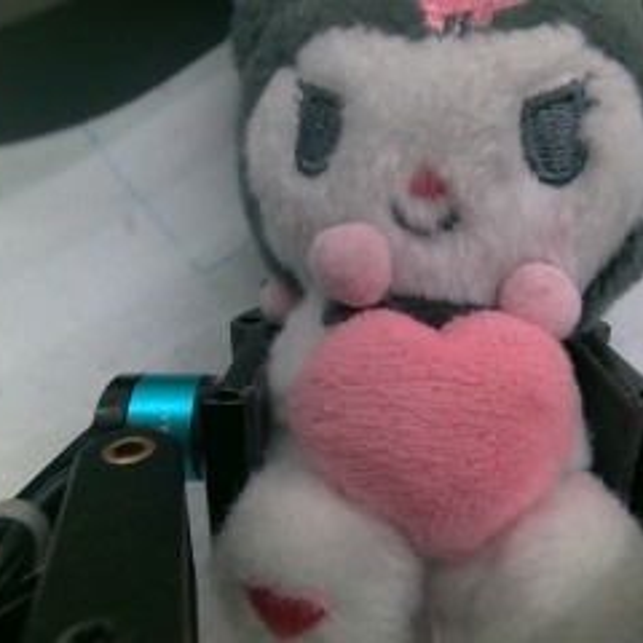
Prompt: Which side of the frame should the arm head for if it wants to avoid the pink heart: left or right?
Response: left

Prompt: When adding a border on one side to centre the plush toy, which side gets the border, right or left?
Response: right

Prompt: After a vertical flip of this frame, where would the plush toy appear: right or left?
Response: right

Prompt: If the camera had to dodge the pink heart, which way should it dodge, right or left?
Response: left

